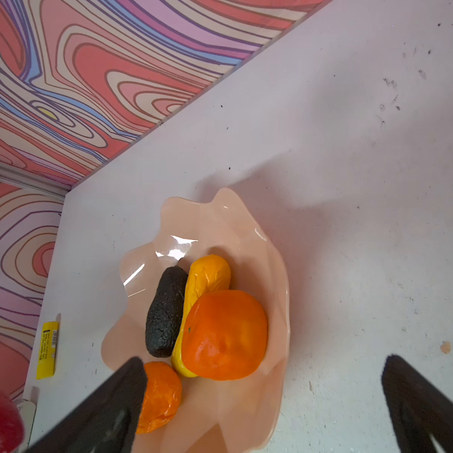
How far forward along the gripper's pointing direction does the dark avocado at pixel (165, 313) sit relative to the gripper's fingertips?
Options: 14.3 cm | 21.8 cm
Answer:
14.3 cm
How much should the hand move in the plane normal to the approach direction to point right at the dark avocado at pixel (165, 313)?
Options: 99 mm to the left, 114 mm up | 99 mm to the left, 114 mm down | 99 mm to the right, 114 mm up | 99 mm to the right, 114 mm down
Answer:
99 mm to the left, 114 mm down
